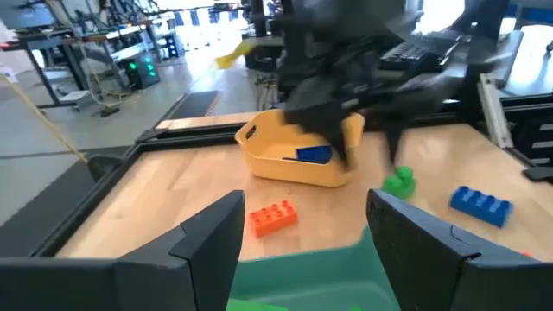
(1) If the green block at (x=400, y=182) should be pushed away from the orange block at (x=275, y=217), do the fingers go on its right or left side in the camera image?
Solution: left
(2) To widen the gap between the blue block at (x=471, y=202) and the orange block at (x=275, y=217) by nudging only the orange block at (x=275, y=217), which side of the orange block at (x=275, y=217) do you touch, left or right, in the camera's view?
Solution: right
